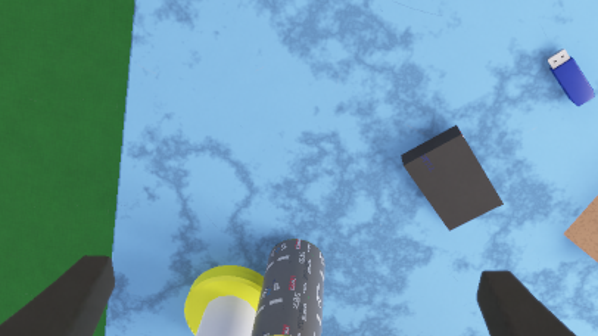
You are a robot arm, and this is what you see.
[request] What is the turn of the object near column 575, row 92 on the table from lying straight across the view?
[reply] 52 deg
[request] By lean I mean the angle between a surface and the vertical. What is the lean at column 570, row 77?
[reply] 90 deg
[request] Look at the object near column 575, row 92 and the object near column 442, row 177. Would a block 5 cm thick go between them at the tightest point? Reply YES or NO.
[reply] YES
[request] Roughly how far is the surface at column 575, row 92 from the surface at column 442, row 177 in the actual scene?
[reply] 12 cm
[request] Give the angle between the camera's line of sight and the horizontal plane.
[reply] 65 deg
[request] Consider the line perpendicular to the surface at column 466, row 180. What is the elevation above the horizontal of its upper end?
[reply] 76 deg
